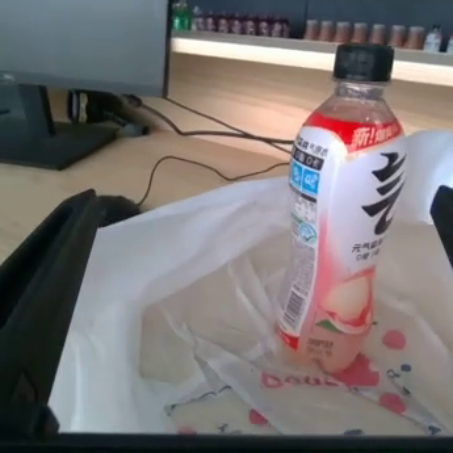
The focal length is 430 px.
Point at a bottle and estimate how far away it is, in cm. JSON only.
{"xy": [348, 154], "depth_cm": 21.5}
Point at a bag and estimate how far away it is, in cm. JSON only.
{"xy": [173, 368], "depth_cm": 28.9}
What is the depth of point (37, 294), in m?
0.08
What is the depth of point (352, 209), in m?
0.23
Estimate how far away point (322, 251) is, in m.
0.25
